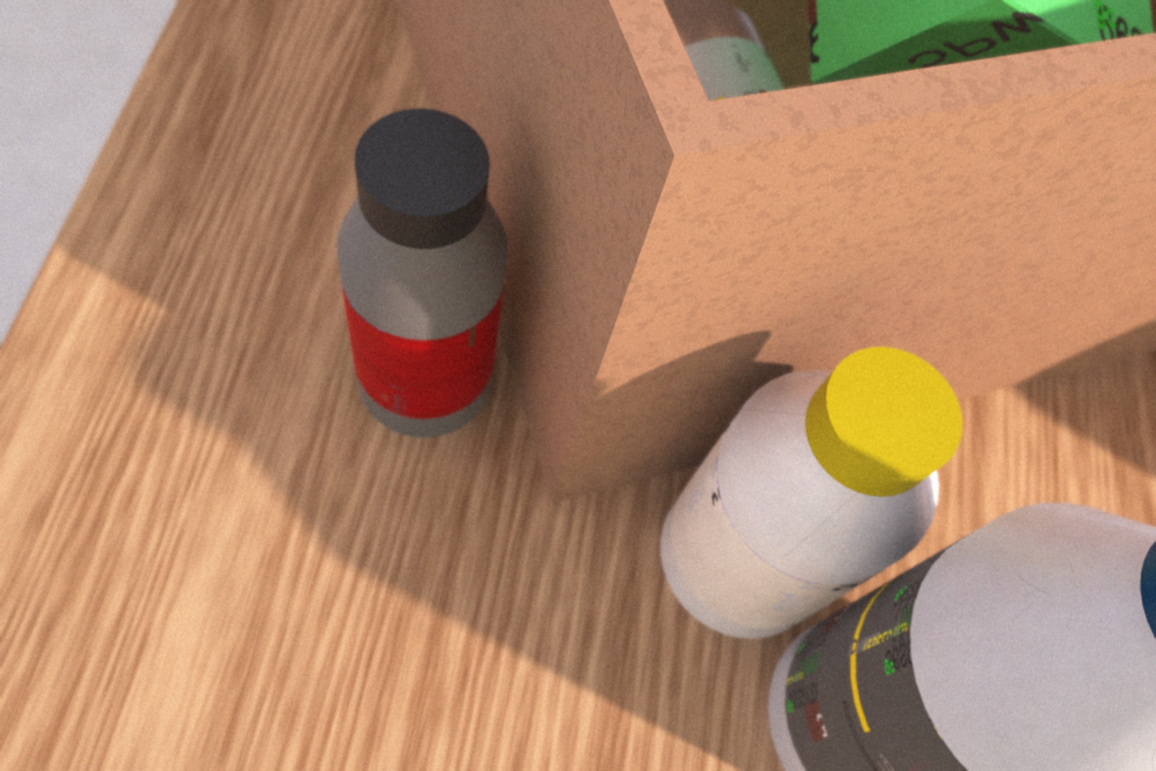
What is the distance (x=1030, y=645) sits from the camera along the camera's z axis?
0.173 metres

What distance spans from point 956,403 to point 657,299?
0.070m

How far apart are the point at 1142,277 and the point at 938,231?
111mm

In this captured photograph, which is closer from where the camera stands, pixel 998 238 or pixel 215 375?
pixel 998 238

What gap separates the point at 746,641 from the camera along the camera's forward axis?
29.3 cm

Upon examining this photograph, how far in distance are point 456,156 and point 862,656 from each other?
0.148 metres

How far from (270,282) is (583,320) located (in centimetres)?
14.6

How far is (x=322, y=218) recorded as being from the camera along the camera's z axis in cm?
33.6

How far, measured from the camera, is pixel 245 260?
32.5 centimetres

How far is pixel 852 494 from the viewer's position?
21.2cm

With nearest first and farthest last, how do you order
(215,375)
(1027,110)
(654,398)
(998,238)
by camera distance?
(1027,110)
(998,238)
(654,398)
(215,375)

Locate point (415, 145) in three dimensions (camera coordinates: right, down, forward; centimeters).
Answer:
(-3.7, -5.4, 21.9)

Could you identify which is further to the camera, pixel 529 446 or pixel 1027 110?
pixel 529 446

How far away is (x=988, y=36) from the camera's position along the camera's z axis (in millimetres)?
229

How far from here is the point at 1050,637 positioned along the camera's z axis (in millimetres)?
171

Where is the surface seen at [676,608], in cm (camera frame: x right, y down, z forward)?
(3.0, 6.8, 29.4)

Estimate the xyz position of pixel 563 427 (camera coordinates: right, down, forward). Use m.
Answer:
(-0.004, 0.012, 0.266)

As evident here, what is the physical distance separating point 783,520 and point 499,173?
12.5cm

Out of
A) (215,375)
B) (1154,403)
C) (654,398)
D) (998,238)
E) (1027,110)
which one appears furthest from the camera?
(1154,403)

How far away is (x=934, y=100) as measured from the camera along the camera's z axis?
16.4 cm

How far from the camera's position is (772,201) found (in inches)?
6.84

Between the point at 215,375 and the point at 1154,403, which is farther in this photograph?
the point at 1154,403

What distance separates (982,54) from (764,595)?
0.477ft
